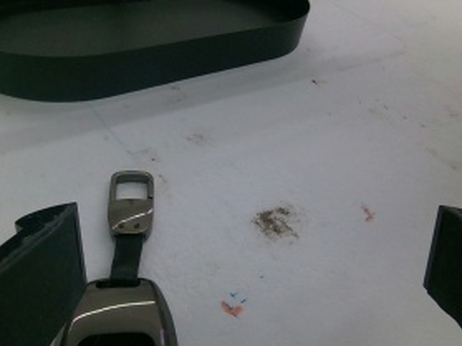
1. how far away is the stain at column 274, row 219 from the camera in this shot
Estimated at 18.8 centimeters.
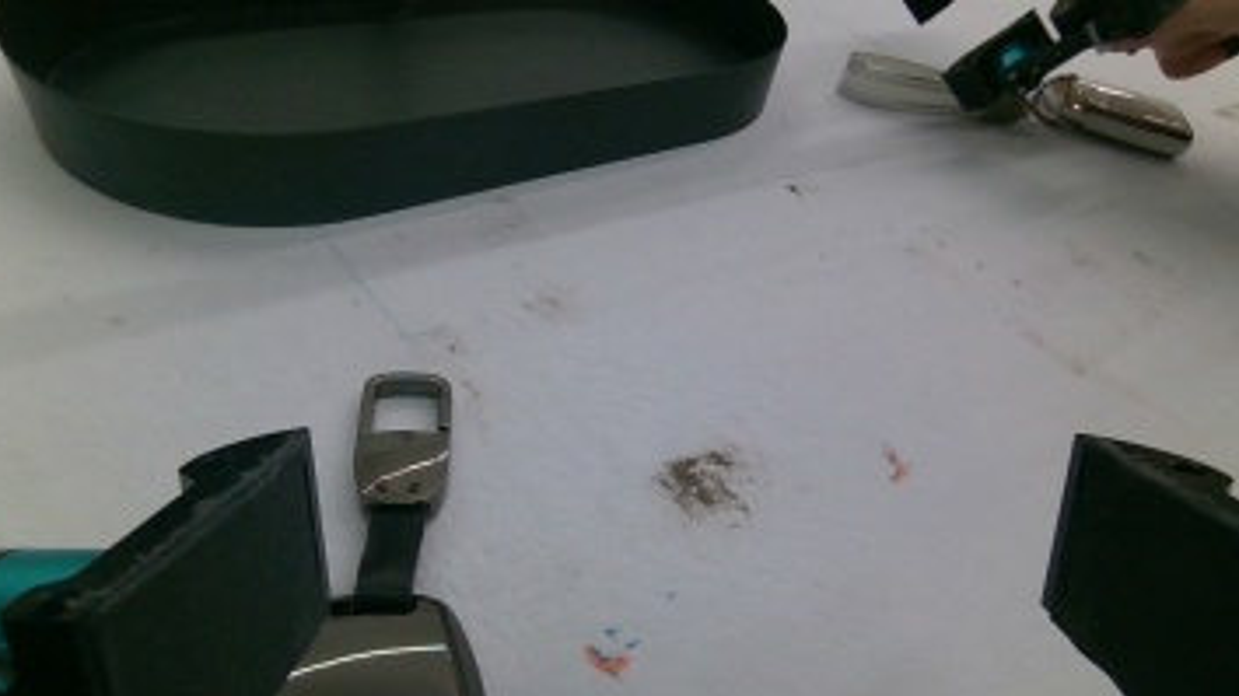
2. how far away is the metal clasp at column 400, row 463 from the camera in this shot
Estimated at 17.0 centimeters.
